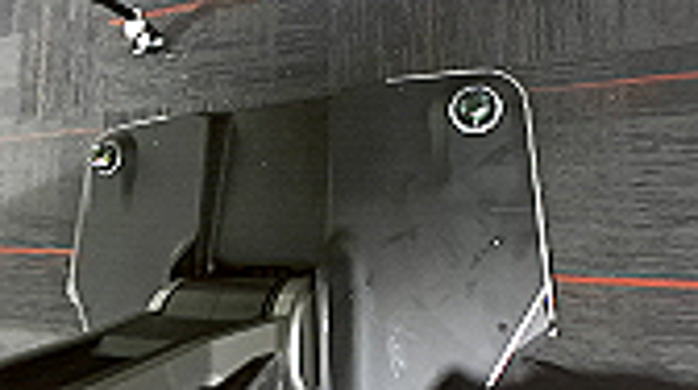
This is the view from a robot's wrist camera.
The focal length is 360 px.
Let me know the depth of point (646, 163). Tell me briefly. Approximately 583 mm.
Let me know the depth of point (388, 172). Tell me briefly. Approximately 424 mm.
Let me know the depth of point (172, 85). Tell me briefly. Approximately 889 mm.
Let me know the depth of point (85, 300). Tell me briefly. Approximately 536 mm.
